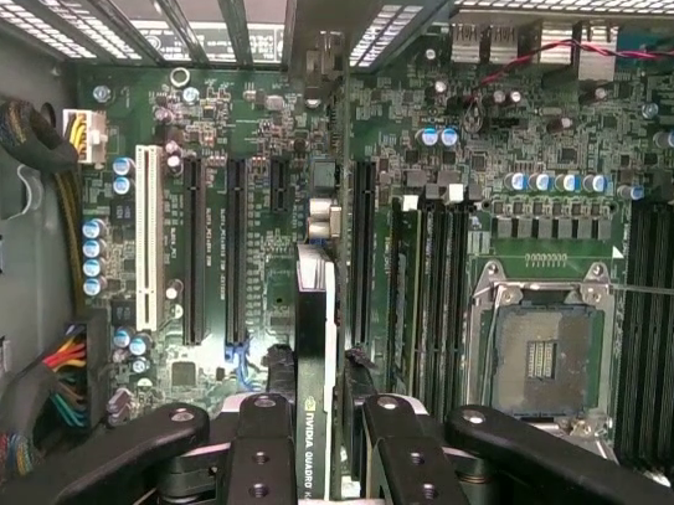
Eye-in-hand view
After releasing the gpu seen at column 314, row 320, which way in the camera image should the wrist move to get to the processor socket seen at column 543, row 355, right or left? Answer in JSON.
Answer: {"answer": "right"}
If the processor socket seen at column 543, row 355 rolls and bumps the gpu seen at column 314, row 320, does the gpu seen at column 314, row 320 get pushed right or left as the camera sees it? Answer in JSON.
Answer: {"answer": "left"}
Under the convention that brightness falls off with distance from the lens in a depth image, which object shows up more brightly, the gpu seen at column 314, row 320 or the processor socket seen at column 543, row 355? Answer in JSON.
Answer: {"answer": "the gpu"}
